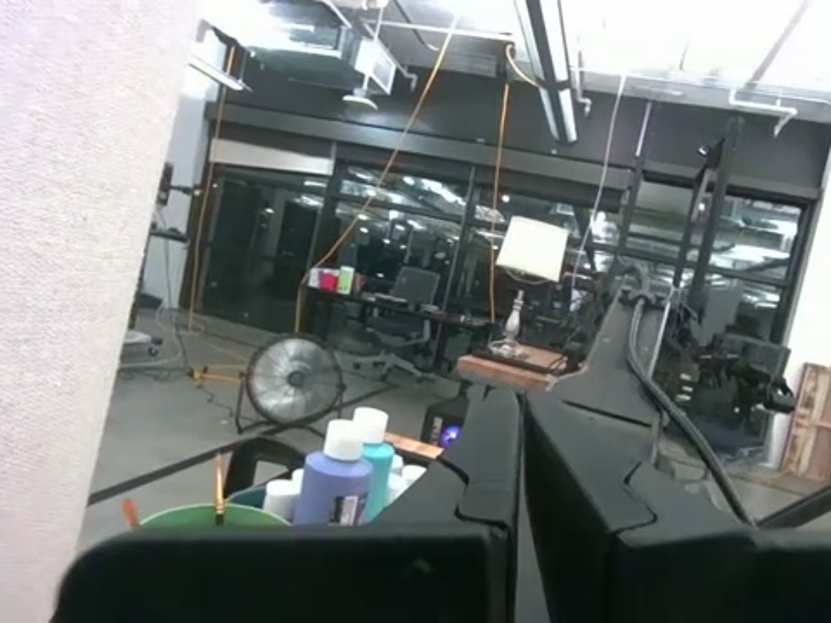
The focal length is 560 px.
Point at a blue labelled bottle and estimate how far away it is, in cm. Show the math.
Location: (331, 502)
Opposite edges: (303, 468), (369, 481)
Size in the image = sqrt((369 - 303)^2 + (481 - 468)^2) = 67 px
Real size: about 4.8 cm
Depth = focal length * real size / size in the image = 560 * 4.8 / 67 = 40.1 cm
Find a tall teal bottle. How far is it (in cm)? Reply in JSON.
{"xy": [369, 417], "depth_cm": 45.6}
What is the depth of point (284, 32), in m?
4.076
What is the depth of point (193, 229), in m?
4.821
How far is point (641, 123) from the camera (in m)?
4.212
